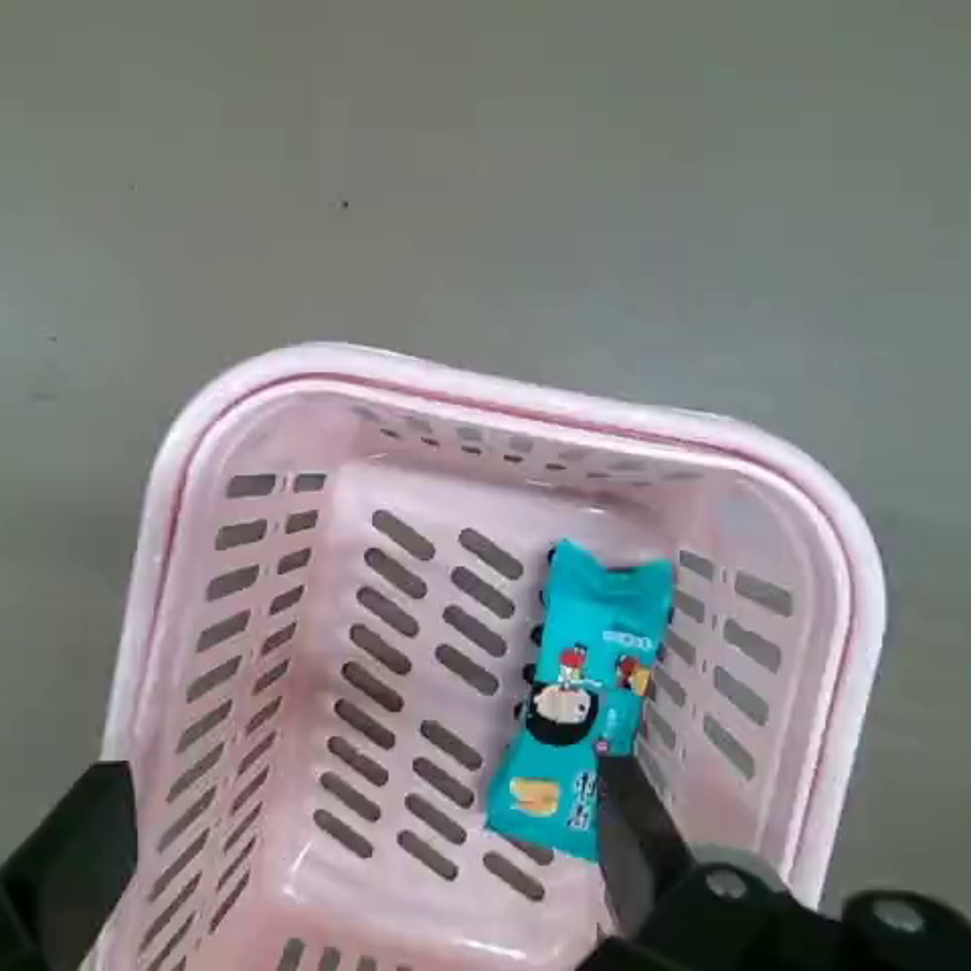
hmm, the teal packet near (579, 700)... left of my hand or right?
right
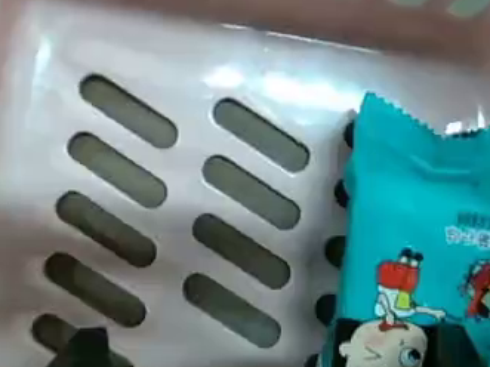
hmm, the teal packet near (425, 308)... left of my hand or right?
right
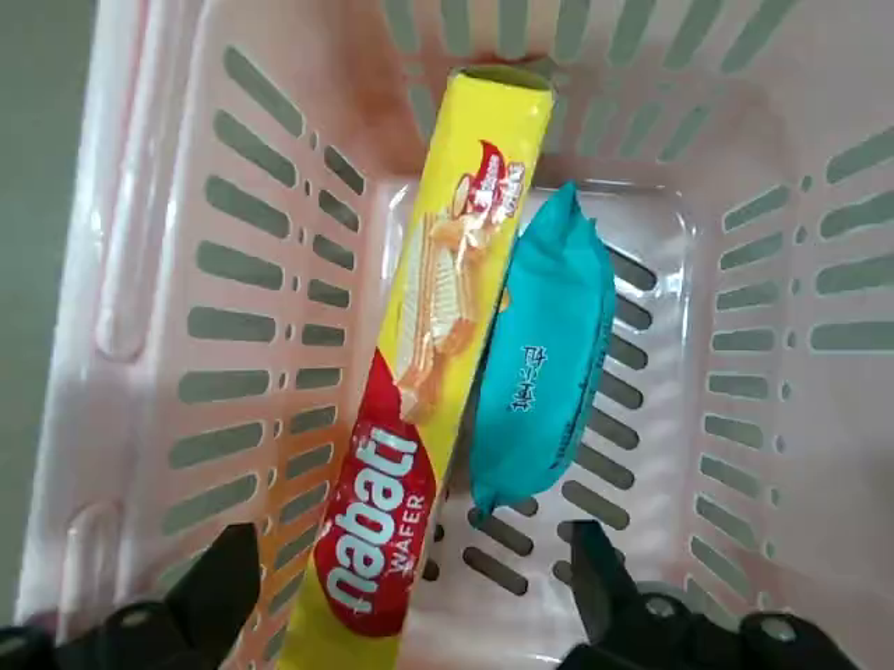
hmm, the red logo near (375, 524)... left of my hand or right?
left
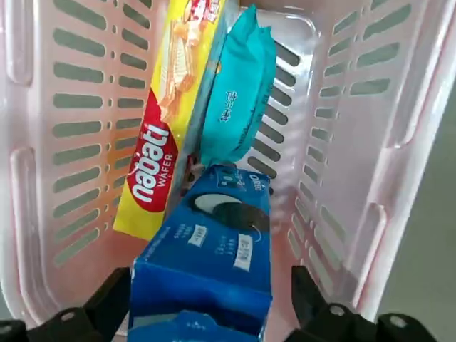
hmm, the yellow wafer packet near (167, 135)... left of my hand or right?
left
